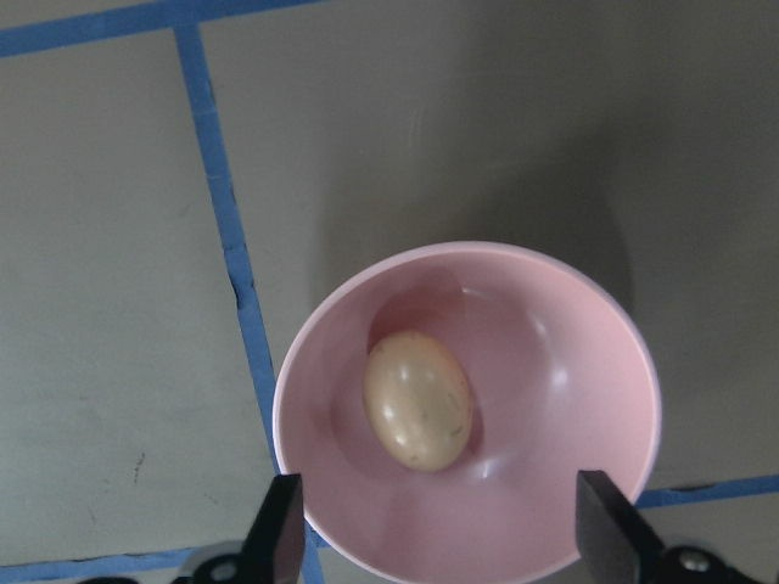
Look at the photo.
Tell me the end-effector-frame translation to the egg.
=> left 0.1 inches, up 0.5 inches and forward 2.1 inches
